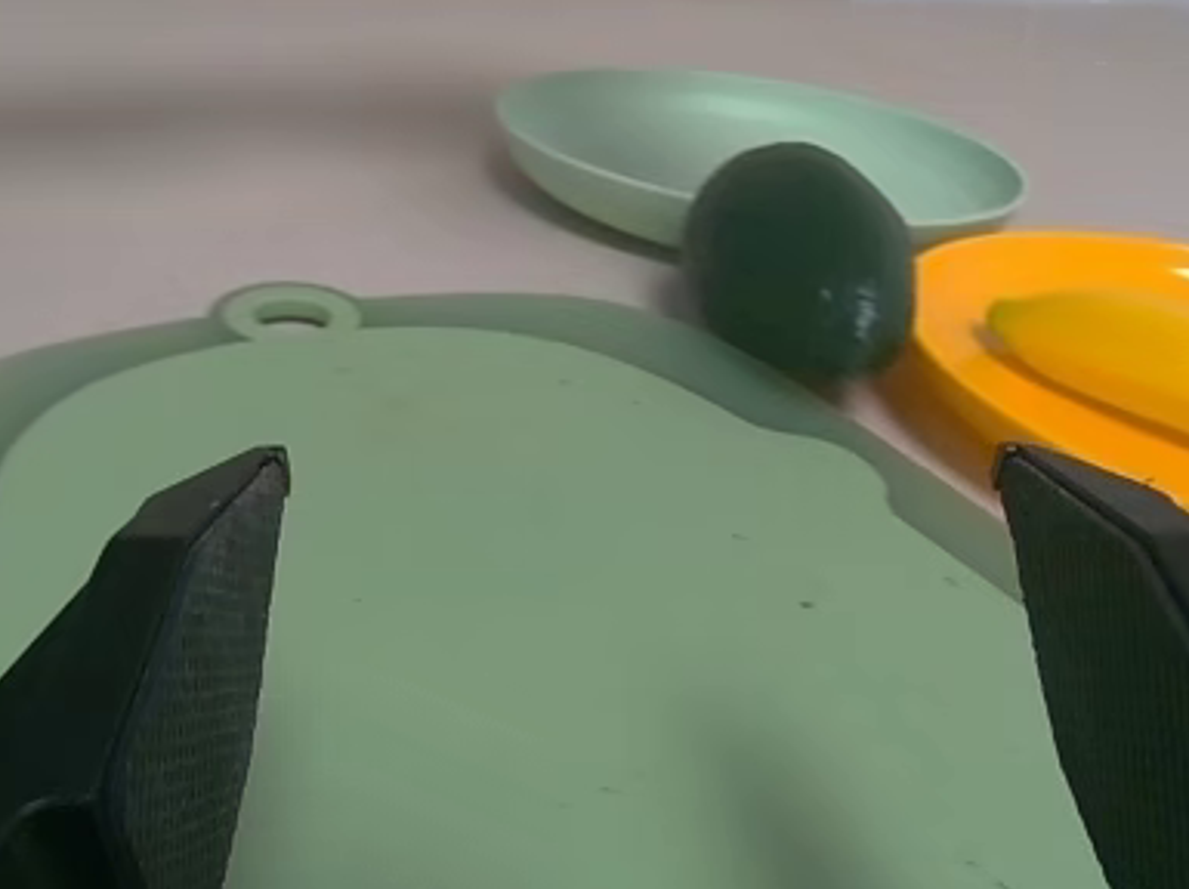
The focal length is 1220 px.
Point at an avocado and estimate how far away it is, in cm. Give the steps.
Location: (795, 248)
Edge pixels: (693, 205), (911, 314)
Size in pixels = sqrt((911 - 693)^2 + (314 - 205)^2) = 244 px
Actual size ≈ 6.4 cm
Depth = focal length * actual size / size in pixels = 1220 * 6.4 / 244 = 32.0 cm
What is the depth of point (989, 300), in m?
0.34
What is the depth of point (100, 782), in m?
0.08
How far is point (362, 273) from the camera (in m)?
0.33
